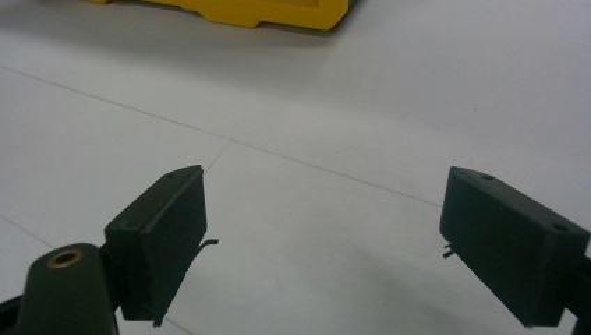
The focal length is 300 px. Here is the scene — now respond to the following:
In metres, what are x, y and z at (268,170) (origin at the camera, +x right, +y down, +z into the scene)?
(-0.014, 0.002, 0.162)

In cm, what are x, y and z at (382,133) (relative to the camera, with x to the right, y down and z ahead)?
(5.0, -1.9, 17.2)

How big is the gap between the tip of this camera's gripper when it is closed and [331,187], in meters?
0.04

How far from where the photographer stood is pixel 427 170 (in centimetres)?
15.4

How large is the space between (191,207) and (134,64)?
0.20 m

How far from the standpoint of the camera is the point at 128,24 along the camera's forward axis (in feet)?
0.93

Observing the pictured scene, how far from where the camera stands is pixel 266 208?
0.485 feet

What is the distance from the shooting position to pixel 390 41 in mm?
230

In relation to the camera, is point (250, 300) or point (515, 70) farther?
point (515, 70)

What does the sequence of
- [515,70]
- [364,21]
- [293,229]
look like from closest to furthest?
1. [293,229]
2. [515,70]
3. [364,21]

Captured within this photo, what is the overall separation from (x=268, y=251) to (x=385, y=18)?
0.710ft

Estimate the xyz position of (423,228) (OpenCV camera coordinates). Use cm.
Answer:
(5.7, 2.7, 13.5)

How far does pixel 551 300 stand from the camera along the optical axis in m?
0.06

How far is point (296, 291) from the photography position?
12.3 cm

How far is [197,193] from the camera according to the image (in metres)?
0.09

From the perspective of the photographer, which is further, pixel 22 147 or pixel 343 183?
pixel 22 147

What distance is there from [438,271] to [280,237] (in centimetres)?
6.7

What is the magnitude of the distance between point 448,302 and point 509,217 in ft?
0.20

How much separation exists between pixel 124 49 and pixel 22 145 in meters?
0.11

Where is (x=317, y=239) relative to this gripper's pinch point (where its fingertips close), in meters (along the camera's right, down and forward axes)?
(0.001, 0.026, 0.024)

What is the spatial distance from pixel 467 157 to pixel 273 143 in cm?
10.4

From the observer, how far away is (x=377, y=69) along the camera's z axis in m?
0.21

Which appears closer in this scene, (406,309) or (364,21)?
(406,309)

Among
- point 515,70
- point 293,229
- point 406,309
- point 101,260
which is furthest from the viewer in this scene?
point 515,70

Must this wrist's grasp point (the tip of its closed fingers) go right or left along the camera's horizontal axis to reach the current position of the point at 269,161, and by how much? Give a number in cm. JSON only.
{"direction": "left", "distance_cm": 2.3}

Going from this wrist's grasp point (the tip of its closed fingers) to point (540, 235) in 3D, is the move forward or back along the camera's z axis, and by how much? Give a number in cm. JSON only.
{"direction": "back", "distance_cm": 5.1}

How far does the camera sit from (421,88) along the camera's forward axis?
0.19 m
